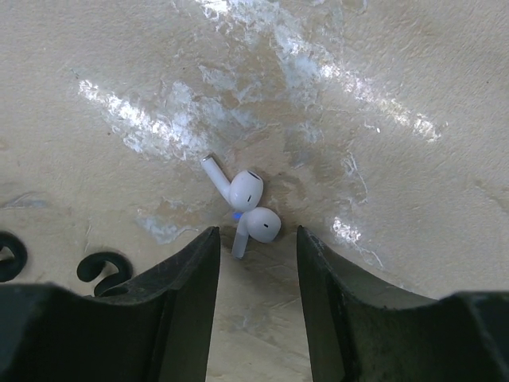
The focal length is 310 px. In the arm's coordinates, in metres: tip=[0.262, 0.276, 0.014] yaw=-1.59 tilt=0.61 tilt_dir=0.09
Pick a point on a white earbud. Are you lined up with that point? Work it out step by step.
White earbud: pixel (258, 223)
Spot straight below the gripper: (257, 233)
Error right in the image ≈ 0.001 m
Error up in the image ≈ 0.007 m
Image right, in the arm's axes = (cos(yaw), sin(yaw)) = (cos(-1.59), sin(-1.59)) = (-0.019, -1.000)
Image up, in the arm's axes = (-sin(yaw), cos(yaw)) = (1.000, -0.019)
Move = error right * image right + error up * image up = 0.001 * (-0.019, -1.000) + 0.007 * (1.000, -0.019) = (0.007, -0.001) m
New position = tip + move = (0.262, 0.276) + (0.007, -0.001) = (0.269, 0.275) m
Distance to move = sqrt(0.007^2 + (-0.001)^2) = 0.007 m
Lined up (within 0.02 m)? 0.007 < 0.02, so yes
